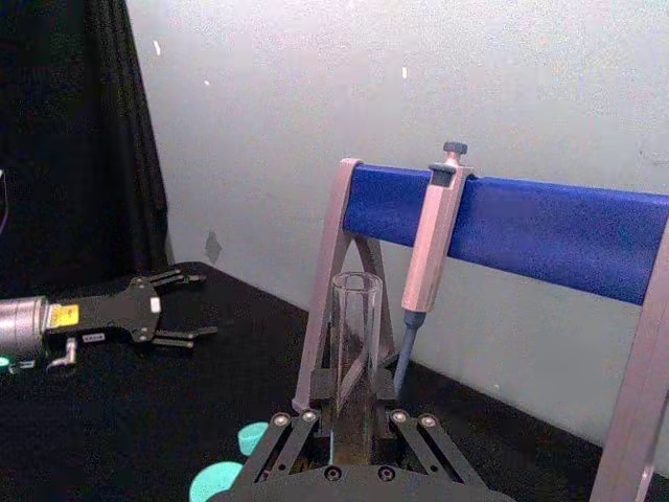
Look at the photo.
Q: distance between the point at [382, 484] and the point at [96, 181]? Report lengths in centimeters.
Around 102 cm.
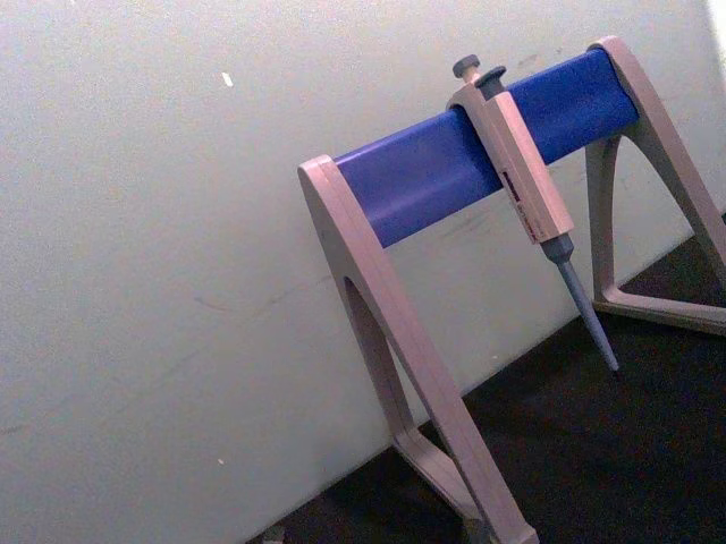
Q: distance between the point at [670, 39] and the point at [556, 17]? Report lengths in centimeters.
Around 15 cm.
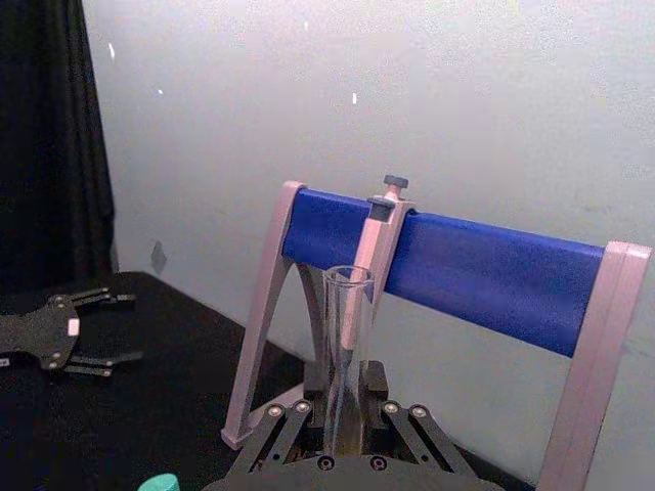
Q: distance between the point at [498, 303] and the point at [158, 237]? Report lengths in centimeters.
Around 73 cm.
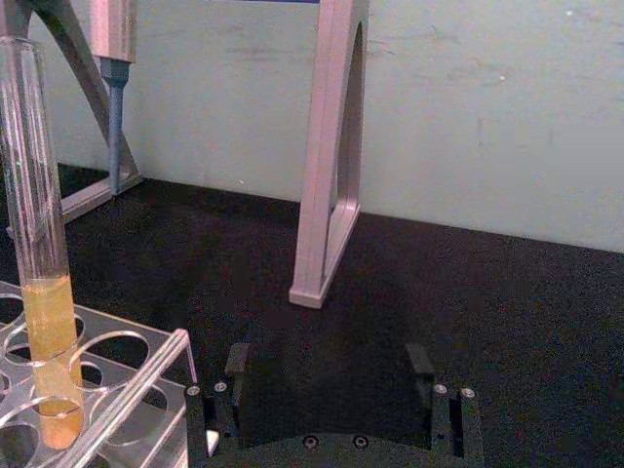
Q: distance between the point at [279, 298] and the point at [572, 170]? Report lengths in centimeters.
Around 30 cm.
